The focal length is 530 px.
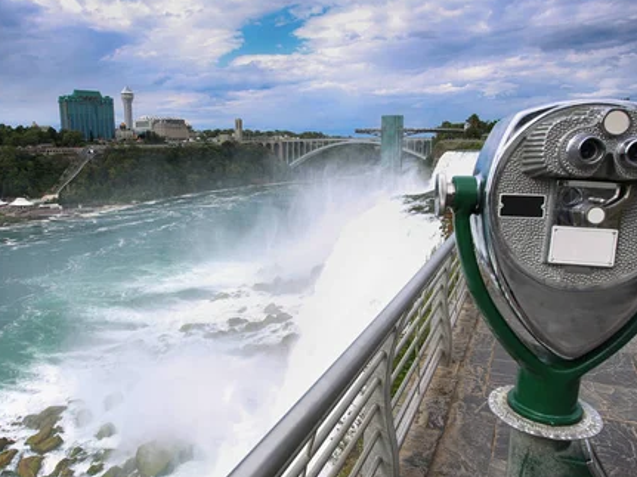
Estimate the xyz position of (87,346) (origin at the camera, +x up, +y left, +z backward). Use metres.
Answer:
(-3.59, 7.69, -17.08)

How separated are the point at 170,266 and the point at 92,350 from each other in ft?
34.5

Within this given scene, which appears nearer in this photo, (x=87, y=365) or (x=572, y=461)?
(x=572, y=461)

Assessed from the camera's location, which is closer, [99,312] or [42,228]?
[99,312]

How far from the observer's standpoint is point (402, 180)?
1867 inches

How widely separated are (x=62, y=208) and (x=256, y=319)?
34162 millimetres

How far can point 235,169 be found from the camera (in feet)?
198

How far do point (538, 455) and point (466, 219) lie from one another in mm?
532

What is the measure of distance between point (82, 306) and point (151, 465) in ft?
40.7

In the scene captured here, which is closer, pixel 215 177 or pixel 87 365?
pixel 87 365

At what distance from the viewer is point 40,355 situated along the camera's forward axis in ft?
54.5

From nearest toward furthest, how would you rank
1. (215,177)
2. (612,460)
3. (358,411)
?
1. (358,411)
2. (612,460)
3. (215,177)

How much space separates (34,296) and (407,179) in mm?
33080

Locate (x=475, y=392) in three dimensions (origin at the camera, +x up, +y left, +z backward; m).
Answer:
(-0.77, -0.78, -2.64)

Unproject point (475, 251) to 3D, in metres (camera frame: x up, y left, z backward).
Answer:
(-0.03, -0.32, -1.11)

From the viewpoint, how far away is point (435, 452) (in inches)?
84.2

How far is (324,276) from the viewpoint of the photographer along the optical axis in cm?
1707

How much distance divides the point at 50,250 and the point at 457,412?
108 feet

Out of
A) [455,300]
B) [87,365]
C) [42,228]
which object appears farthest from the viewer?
[42,228]

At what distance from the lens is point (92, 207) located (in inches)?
1828

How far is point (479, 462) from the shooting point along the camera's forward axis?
2084 mm

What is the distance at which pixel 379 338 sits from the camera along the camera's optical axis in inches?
56.5

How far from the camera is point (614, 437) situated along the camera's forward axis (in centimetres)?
234
